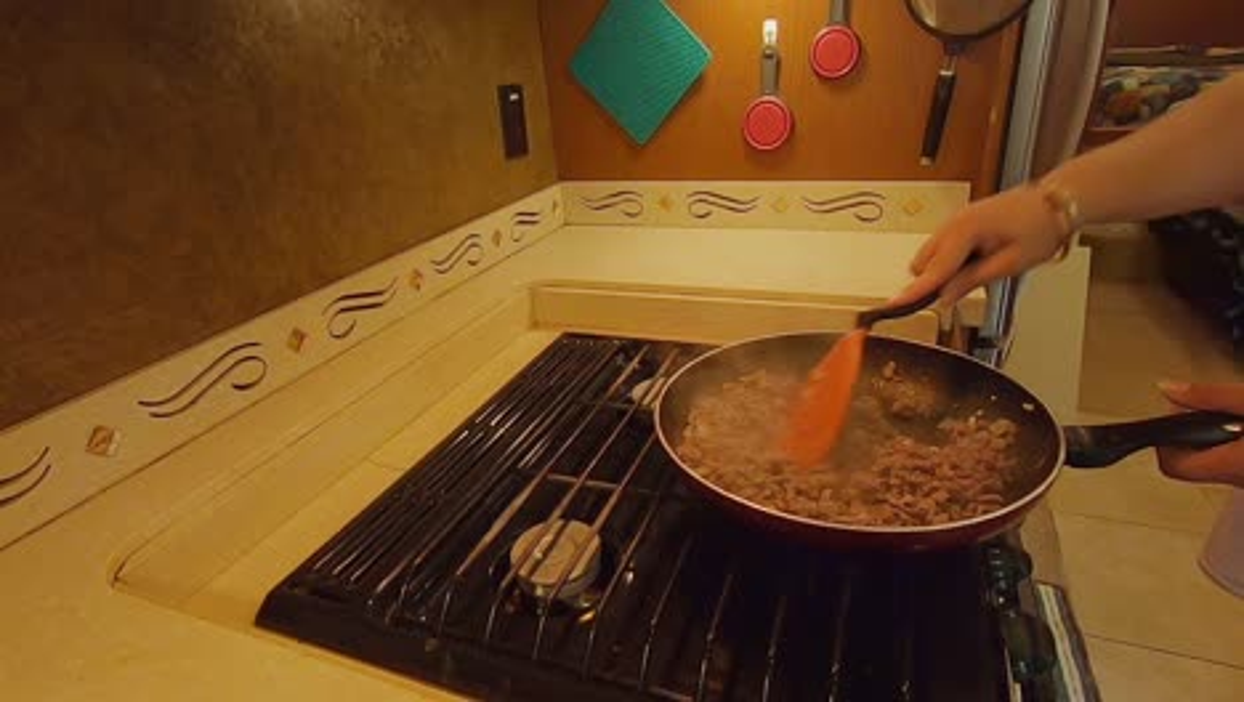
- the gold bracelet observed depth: 59 centimeters.
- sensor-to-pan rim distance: 54 centimeters.
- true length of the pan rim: 26 centimeters.
